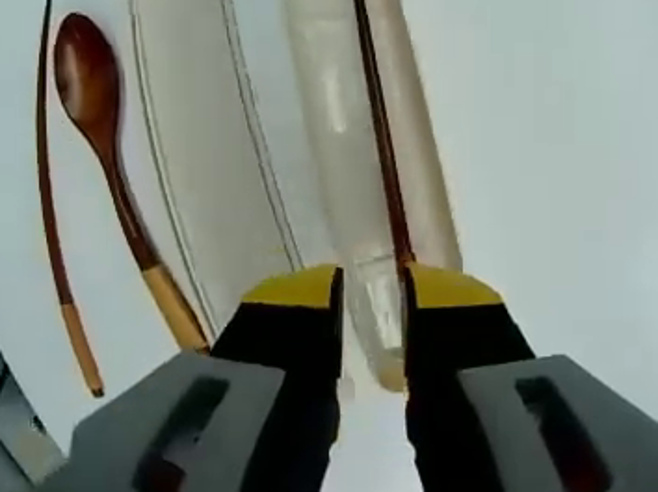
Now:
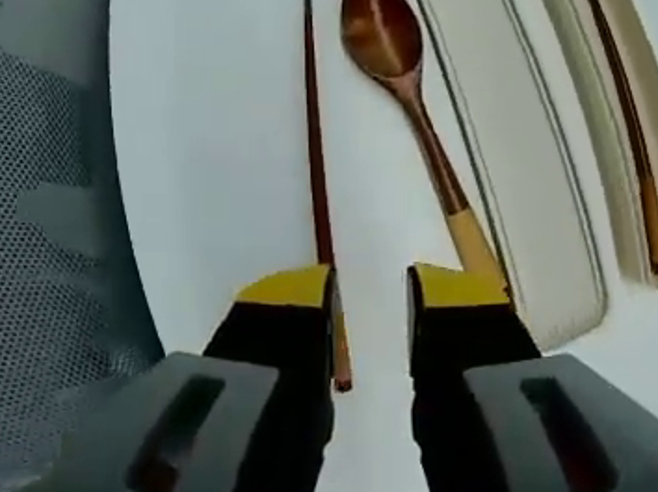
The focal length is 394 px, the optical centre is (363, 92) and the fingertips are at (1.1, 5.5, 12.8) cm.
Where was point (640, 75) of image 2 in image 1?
[401, 73]
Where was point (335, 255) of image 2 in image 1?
[72, 296]
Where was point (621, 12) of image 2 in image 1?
out of view
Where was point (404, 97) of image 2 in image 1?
[99, 144]
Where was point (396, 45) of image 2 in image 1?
[93, 90]
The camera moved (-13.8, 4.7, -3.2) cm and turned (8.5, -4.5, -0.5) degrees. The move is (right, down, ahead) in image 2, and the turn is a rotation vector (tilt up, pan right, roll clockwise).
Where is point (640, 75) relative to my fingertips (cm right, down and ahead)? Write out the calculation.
Same point in image 1: (401, 73)
Lens distortion: too large to triangulate
Depth ~ 19.9 cm
Right of the camera ~ 17.1 cm
Down from the camera ~ -1.1 cm
From the fingertips = (right, down, depth) - fingertips = (17.1, -1.1, 19.9) - (1.1, 5.5, 12.8) = (16.0, -6.6, 7.1) cm
Between the fingers? no
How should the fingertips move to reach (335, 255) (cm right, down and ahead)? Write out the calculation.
Same point in image 1: (72, 296)
Lens distortion: too large to triangulate
Depth ~ 17.9 cm
Right of the camera ~ -1.3 cm
Down from the camera ~ 7.9 cm
From the fingertips = (right, down, depth) - fingertips = (-1.3, 7.9, 17.9) - (1.1, 5.5, 12.8) = (-2.4, 2.4, 5.1) cm
Between the fingers? no
